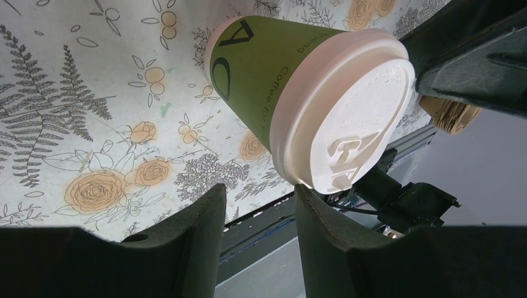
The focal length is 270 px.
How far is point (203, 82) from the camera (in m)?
0.20
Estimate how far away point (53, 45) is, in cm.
13.9
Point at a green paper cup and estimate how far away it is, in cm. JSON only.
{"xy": [313, 83], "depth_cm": 10.8}
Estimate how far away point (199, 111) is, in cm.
21.6
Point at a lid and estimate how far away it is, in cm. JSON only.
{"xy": [345, 99], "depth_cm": 11.0}
